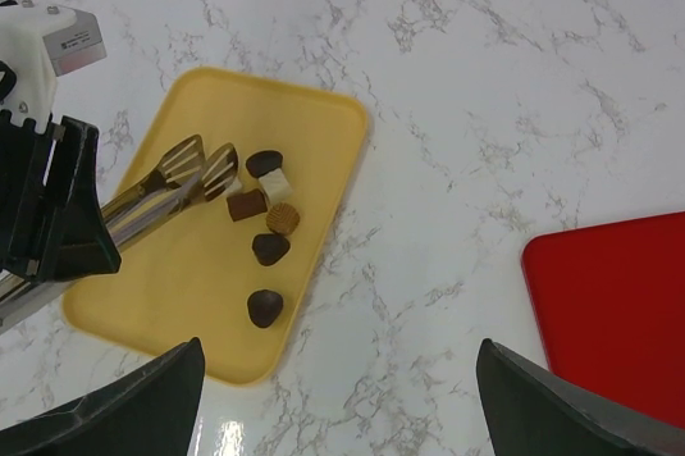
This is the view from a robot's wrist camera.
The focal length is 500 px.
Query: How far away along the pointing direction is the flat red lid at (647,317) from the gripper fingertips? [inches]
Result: 6.4 inches.
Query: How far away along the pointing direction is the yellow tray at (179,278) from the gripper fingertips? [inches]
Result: 9.1 inches.
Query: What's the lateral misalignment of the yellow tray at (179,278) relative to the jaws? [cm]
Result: Something like 15.1 centimeters left.
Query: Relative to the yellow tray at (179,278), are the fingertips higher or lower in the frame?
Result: In the frame, the fingertips appear lower than the yellow tray at (179,278).
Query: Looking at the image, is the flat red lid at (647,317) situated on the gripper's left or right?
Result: I'd say right.
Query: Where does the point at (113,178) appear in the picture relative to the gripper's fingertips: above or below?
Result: The point at (113,178) appears above the gripper's fingertips in the picture.
